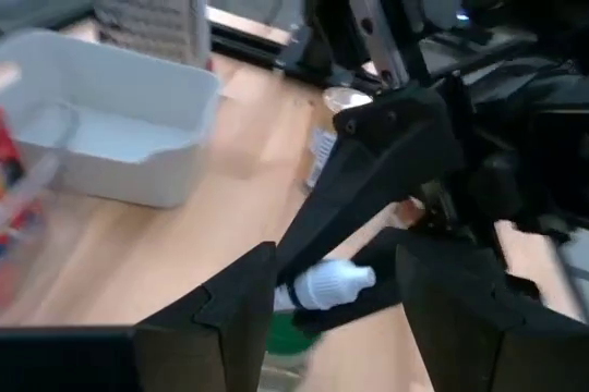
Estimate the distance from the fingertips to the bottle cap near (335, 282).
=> 0.013 m
